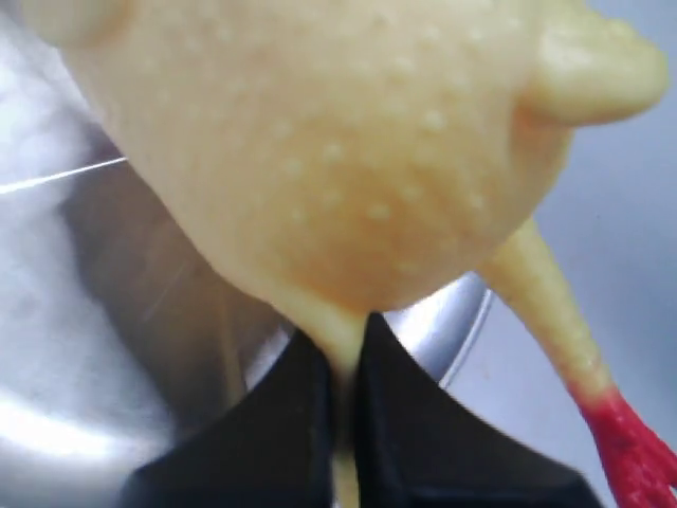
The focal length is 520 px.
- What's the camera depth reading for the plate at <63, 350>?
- 16.0cm
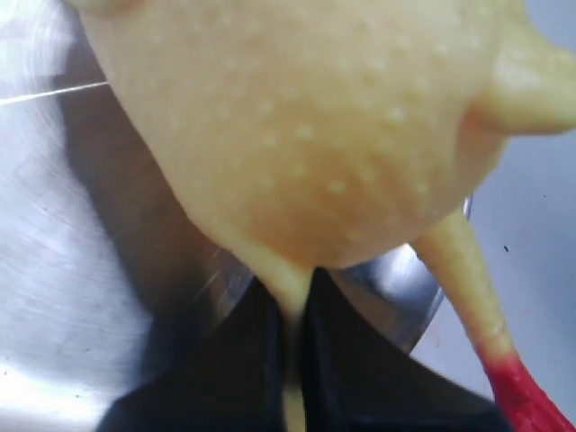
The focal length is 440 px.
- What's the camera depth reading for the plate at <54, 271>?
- 12.3cm
